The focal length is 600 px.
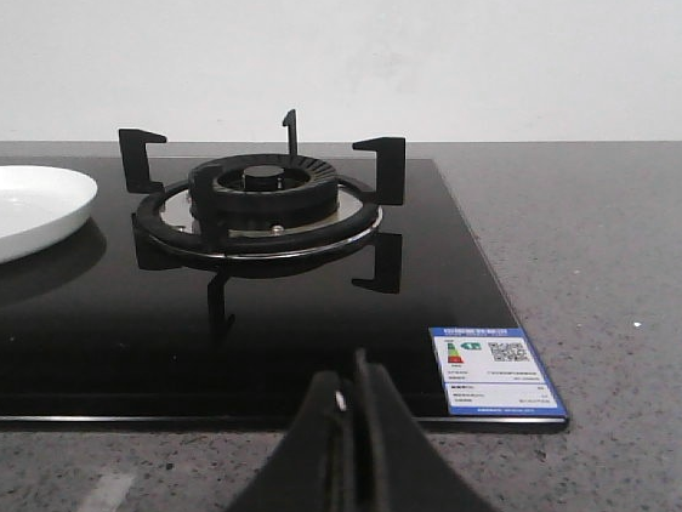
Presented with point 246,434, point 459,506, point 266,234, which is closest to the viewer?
point 459,506

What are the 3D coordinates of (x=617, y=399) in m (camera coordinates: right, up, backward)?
(0.121, -0.063, -0.265)

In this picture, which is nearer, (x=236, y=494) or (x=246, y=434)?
(x=236, y=494)

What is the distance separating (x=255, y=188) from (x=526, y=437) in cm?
26.5

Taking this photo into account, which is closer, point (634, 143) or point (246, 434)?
point (246, 434)

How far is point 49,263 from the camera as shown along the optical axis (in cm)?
37.5

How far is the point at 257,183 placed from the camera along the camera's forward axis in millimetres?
433

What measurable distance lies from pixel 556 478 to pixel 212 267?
0.750 feet

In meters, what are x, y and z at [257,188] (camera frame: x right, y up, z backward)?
(-0.060, 0.049, -0.433)

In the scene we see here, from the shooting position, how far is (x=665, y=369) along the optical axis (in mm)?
287

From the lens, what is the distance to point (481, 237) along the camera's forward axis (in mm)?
435

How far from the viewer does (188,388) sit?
0.853 ft

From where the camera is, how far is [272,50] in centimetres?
67.3

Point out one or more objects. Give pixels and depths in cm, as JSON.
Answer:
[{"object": "plate", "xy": [10, 212], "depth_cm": 44.7}, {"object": "blue label", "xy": [495, 370], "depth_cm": 27.0}]

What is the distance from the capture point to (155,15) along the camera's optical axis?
2.149 ft

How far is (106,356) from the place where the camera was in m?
0.283

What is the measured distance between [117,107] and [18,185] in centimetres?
23.8

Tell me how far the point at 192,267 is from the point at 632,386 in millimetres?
249
